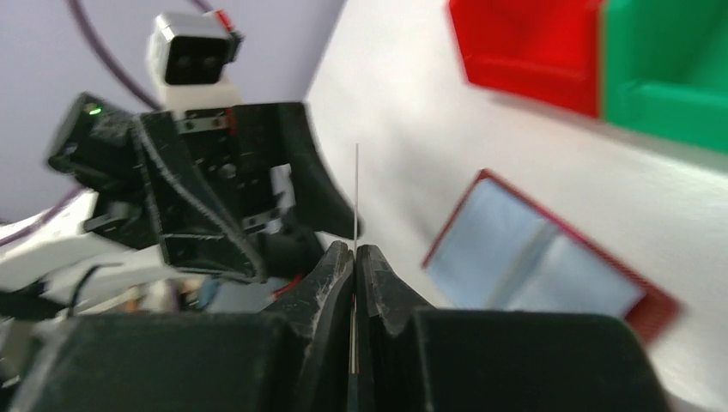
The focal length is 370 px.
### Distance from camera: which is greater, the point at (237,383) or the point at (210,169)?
The point at (210,169) is the more distant one.

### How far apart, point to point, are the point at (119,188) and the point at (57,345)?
My estimate is 32.9cm.

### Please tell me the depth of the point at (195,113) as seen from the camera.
Looks like 24.4cm.

